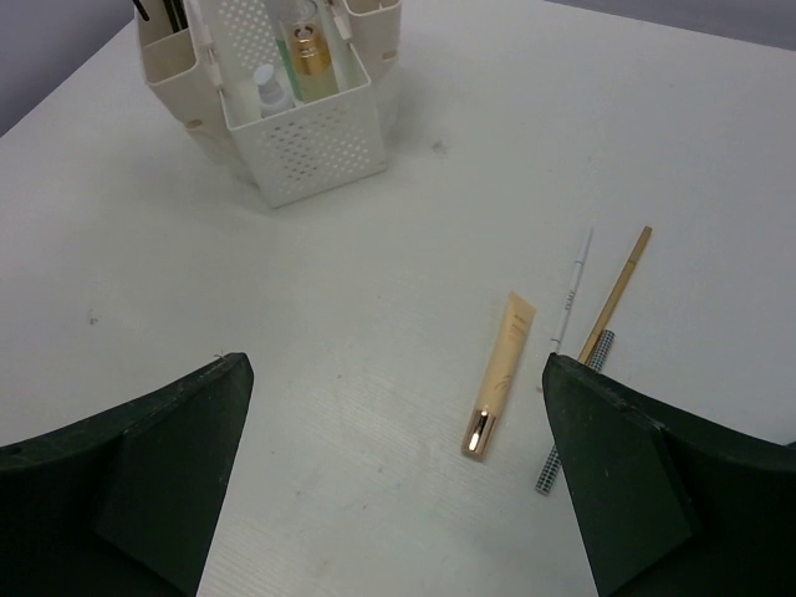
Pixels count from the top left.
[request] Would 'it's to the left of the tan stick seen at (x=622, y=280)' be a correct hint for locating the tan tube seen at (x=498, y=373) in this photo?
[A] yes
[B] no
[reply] A
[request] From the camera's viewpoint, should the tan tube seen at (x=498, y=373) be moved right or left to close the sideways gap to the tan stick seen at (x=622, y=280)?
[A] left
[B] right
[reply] B
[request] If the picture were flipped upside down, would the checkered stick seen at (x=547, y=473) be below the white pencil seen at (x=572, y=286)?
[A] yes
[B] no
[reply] B
